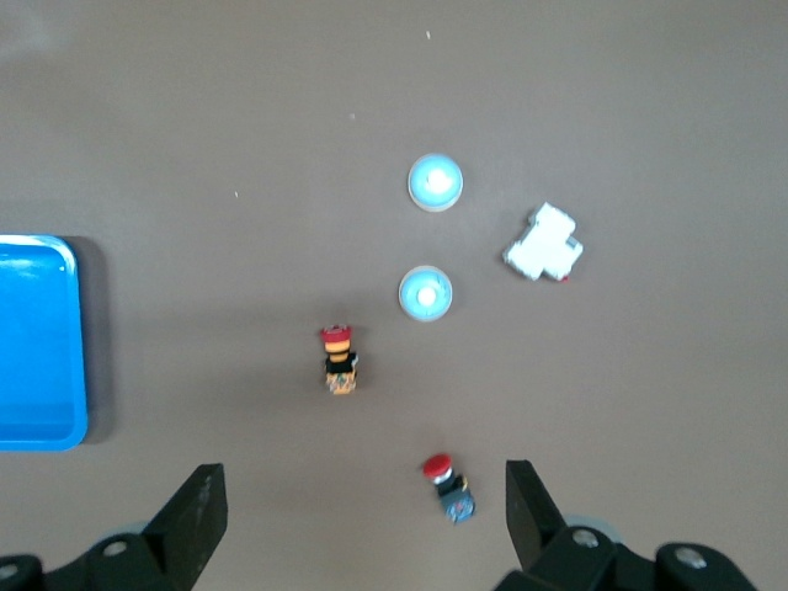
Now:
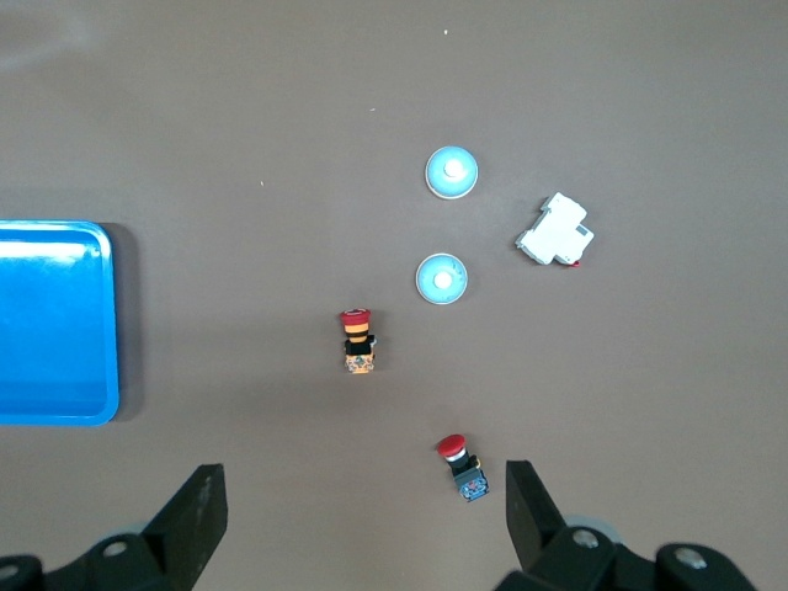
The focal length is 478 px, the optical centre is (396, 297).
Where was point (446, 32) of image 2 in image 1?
[428, 35]
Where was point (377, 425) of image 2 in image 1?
[360, 445]
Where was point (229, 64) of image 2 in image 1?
[200, 68]
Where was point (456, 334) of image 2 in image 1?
[441, 350]
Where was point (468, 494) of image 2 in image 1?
[455, 516]
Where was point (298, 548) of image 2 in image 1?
[279, 573]
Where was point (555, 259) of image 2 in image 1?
[544, 273]
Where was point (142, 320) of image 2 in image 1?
[111, 339]
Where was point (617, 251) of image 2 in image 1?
[607, 264]
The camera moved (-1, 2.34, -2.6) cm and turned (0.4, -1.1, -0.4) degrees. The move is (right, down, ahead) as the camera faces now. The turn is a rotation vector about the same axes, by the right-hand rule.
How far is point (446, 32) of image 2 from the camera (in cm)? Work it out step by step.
In image 1: (428, 35)
Lens distortion: small
With the camera's turn undone = (428, 35) rotated by (-0.4, 1.1, 0.4) degrees = (439, 39)
Shift in x = 439 − 446 = -7 px, too small to triangulate
Depth by eye ≈ 57.8 cm
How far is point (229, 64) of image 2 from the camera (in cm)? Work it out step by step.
In image 1: (200, 68)
Lens distortion: small
With the camera's turn undone = (200, 68) rotated by (-0.4, 1.1, 0.4) degrees = (213, 72)
Shift in x = 213 − 229 = -16 px
Pixels from centre = 213 − 396 = -183 px
Depth = (focal length × move right − pixels from centre × move ahead) ÷ shift = (478 × (-1) − (-183) × (-2.6)) ÷ (-16) = (-478 − 475.8) ÷ (-16) = -953.8 ÷ (-16) = 59.6 cm
